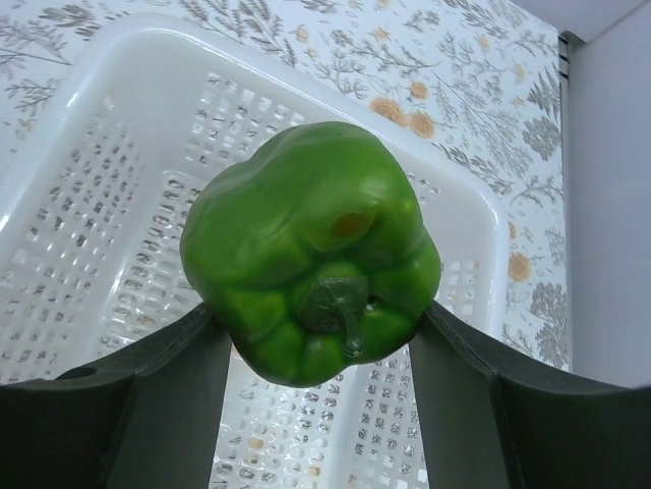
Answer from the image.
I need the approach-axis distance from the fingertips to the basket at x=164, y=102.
13.4 centimetres
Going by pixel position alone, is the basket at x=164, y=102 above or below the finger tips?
above
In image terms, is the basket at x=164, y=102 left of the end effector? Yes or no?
yes
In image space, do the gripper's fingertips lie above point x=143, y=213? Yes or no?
no
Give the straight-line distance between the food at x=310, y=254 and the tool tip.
4.9 centimetres
